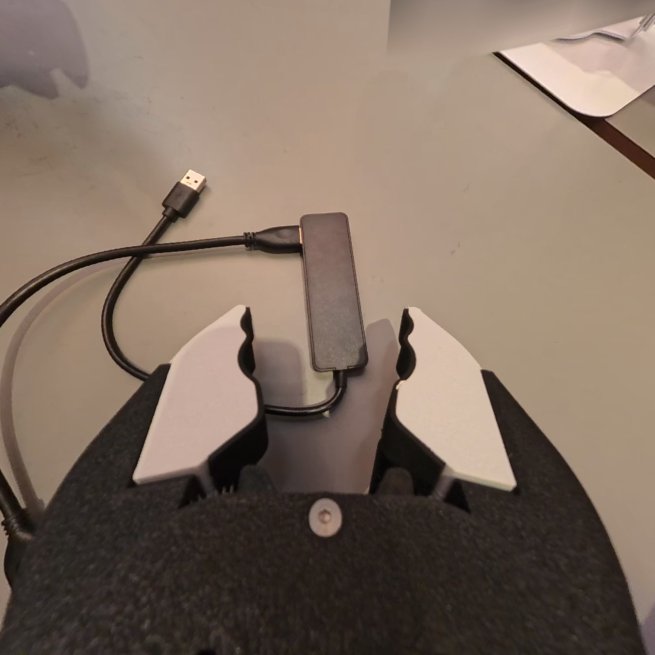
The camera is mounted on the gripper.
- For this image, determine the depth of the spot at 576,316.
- 177 millimeters
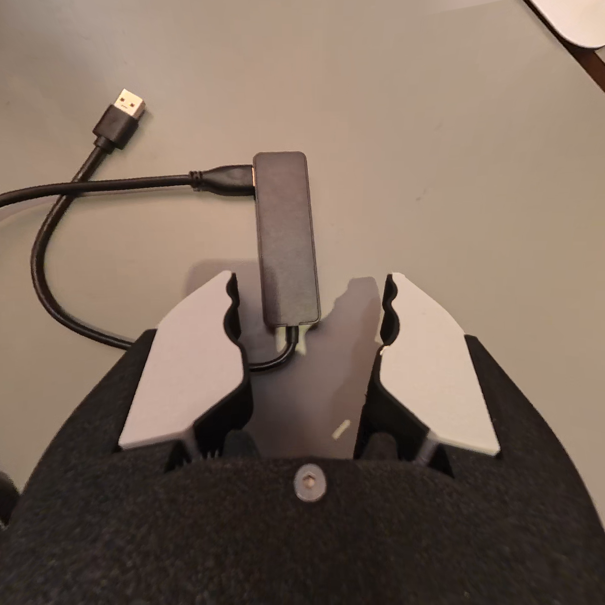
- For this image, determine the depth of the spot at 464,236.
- 171 millimeters
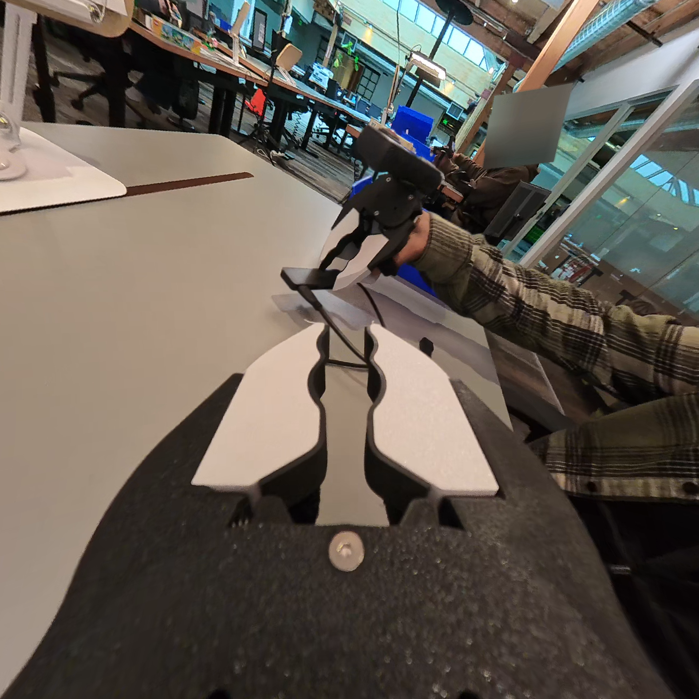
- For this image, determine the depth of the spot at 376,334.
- 117 millimeters
